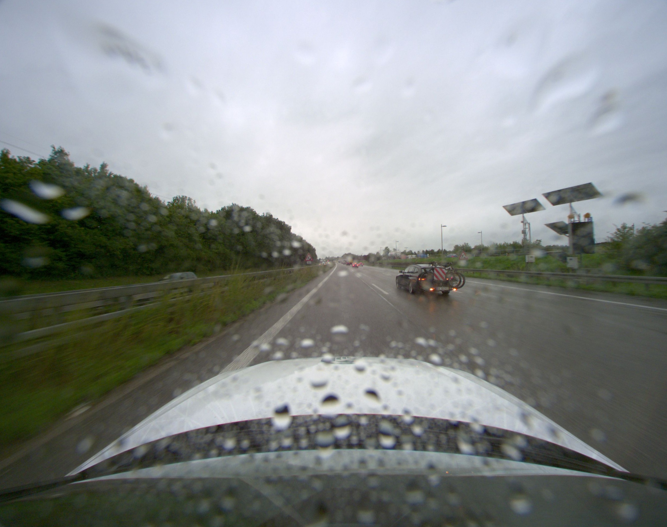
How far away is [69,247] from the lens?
88.6 feet

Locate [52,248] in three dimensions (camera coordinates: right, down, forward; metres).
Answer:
(-25.40, -1.29, 23.05)

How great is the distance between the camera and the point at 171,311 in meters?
5.02

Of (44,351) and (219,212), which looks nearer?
(44,351)

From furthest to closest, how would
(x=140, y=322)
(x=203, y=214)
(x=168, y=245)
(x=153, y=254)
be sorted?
(x=203, y=214) > (x=168, y=245) > (x=153, y=254) > (x=140, y=322)

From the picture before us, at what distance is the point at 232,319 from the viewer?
264 inches

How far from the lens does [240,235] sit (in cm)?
6881

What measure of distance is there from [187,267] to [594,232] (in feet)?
166

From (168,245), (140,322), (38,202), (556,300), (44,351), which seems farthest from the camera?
(168,245)

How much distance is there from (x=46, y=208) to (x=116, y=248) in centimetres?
697

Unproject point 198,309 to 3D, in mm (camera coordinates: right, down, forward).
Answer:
(-3450, 1170, 6467)

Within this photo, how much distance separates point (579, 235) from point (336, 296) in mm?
16619

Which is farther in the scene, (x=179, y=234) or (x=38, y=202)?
(x=179, y=234)

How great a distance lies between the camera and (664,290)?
10.3 meters

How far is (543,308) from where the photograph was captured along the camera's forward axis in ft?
25.3

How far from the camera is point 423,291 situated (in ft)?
34.0

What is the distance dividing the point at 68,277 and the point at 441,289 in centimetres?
3452

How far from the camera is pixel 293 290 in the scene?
48.1 feet

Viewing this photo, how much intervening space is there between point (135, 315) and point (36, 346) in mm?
1313

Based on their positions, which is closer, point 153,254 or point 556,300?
point 556,300

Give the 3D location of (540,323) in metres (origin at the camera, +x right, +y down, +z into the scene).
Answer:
(4.95, 1.42, 5.89)

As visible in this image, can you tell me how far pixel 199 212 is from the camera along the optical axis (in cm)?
5994

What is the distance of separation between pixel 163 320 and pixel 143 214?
38728mm
